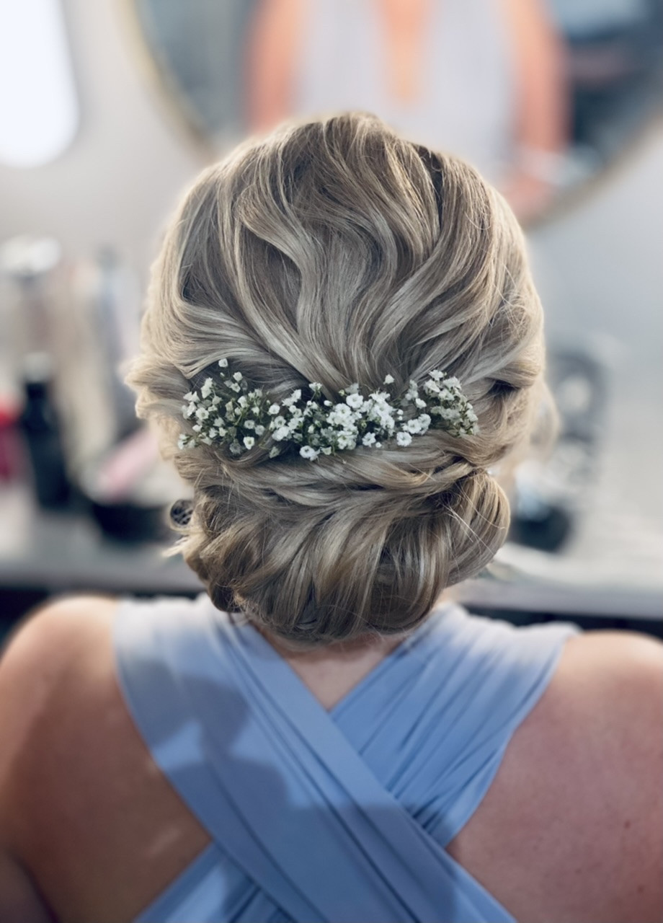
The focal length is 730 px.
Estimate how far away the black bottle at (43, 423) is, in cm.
109.0
